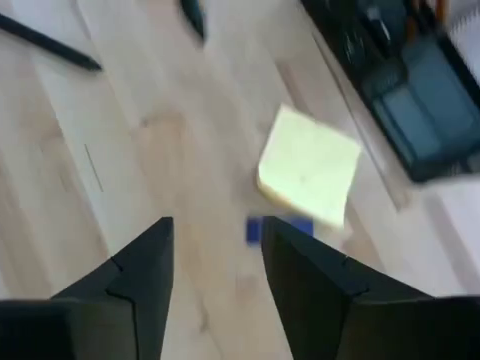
Q1. Can I get the width of the yellow sticky note located at (311, 154)? Roughly is fine.
A1. 76 mm.

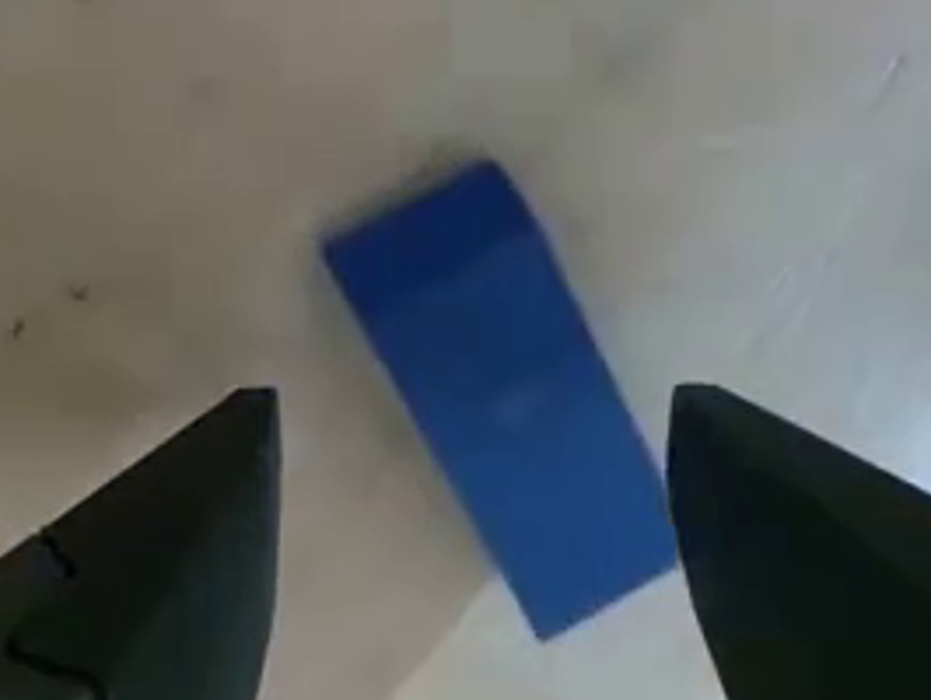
Q2. Can I get the width of the blue eraser located at (446, 271)? Roughly is fine.
A2. 19 mm.

